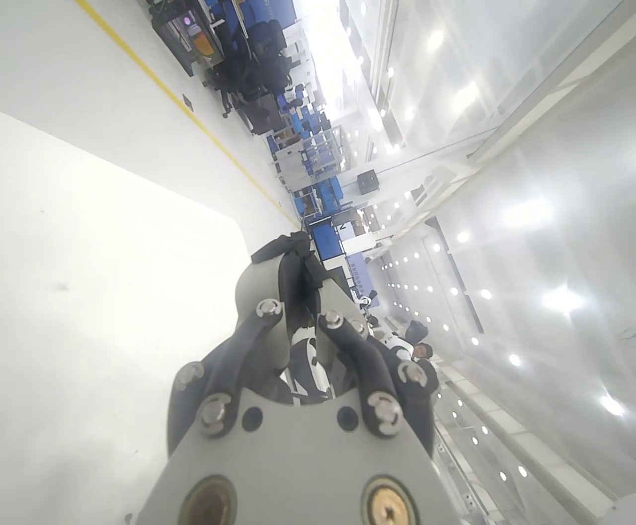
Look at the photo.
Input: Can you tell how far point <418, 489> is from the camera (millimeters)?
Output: roughly 47 mm
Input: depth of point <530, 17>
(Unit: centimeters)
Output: roughly 288.3 cm
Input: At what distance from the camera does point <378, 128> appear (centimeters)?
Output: roughly 558.1 cm
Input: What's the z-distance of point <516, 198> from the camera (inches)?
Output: roughly 149.8 in
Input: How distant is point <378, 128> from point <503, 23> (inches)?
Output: roughly 104.0 in
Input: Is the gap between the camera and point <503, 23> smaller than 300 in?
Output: yes
